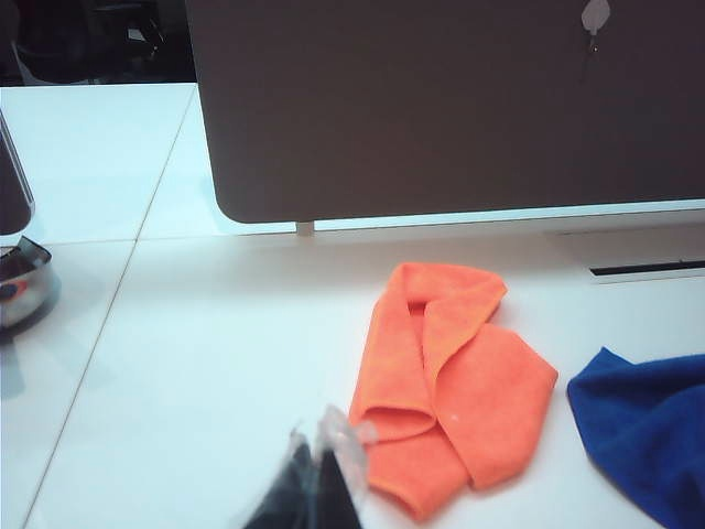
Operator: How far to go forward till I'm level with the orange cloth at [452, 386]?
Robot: 9.5in.
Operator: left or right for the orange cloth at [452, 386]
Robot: Right.
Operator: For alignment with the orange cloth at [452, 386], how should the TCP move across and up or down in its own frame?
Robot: Right by 3.1in, down by 7.9in.
